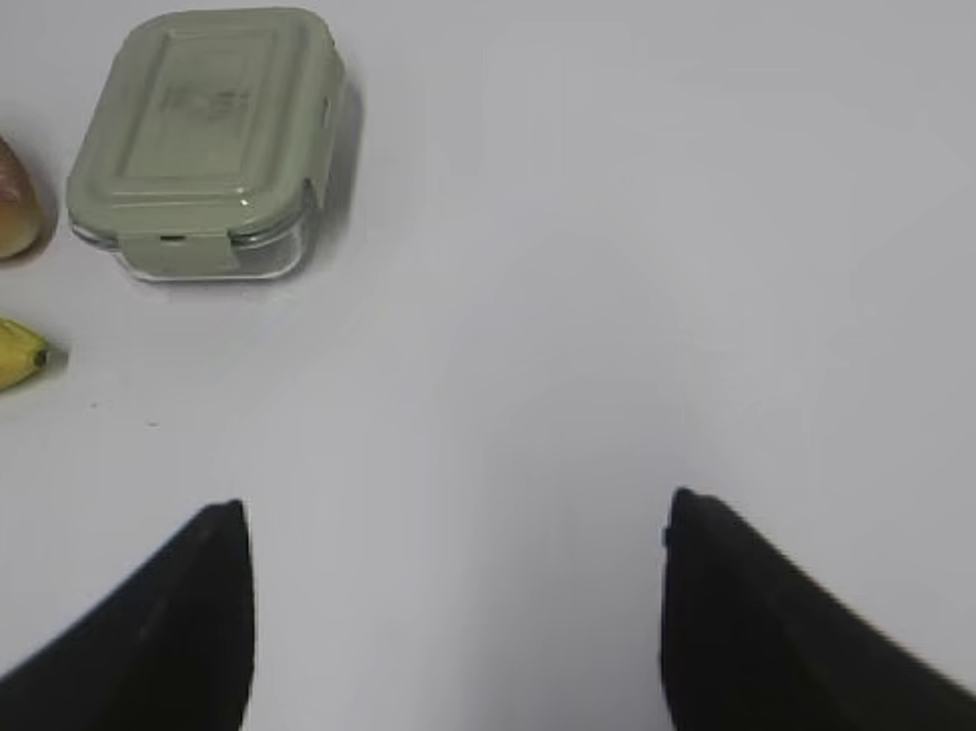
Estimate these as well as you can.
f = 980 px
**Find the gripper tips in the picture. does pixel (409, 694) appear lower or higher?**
lower

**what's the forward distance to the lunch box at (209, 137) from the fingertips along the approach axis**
0.322 metres

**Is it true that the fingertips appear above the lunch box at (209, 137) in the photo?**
no

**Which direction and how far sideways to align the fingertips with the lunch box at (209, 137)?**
left 0.098 metres

